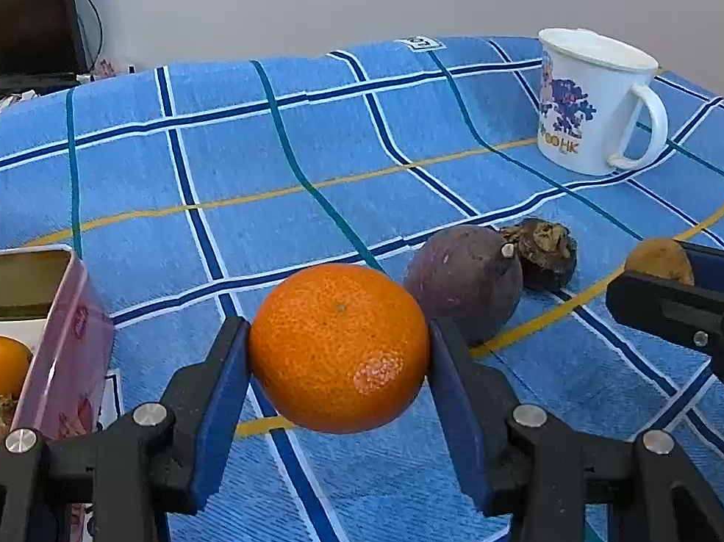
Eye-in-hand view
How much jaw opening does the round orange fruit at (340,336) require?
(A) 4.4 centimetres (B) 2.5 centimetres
(A) 4.4 centimetres

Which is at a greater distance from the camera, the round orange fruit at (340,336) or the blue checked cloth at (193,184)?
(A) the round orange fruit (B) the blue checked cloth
(B) the blue checked cloth

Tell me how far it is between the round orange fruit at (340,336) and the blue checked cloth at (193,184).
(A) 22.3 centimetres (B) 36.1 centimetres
(A) 22.3 centimetres

